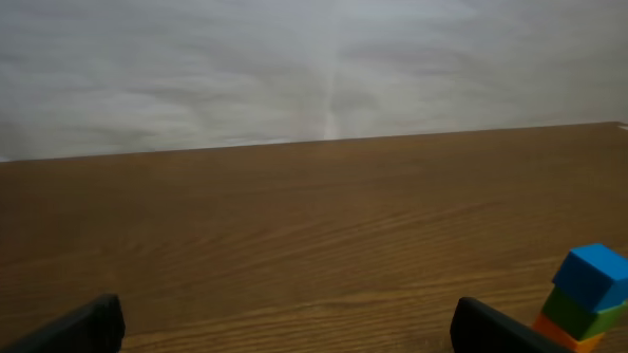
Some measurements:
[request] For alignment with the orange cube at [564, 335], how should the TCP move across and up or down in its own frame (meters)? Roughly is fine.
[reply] Move 0.18 metres right and 0.11 metres down.
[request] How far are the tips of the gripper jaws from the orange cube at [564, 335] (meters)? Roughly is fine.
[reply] It measures 0.23 metres.
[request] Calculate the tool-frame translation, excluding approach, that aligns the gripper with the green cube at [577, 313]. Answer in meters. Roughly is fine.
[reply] It's 0.18 metres right and 0.09 metres down in the gripper's frame.
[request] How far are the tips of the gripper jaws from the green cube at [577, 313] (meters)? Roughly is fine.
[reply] It measures 0.22 metres.
